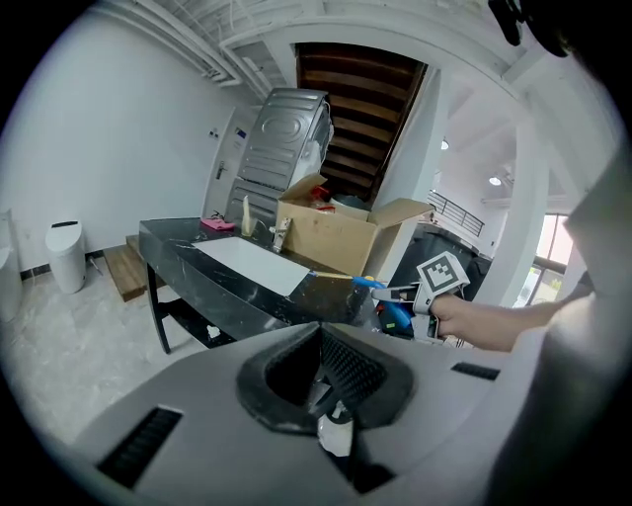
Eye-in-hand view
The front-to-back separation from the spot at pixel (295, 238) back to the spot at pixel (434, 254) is 118 mm.
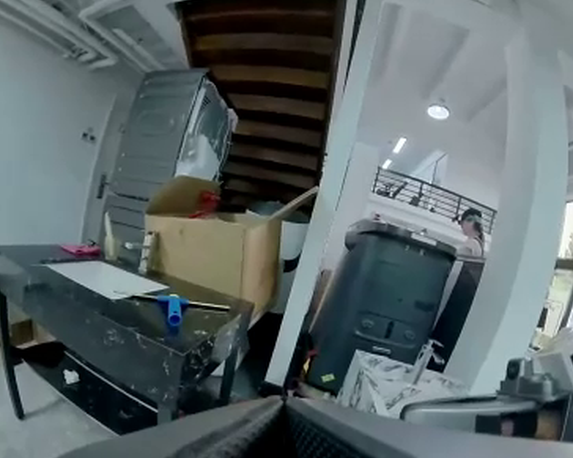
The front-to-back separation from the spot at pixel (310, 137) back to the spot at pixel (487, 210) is 3314 mm.
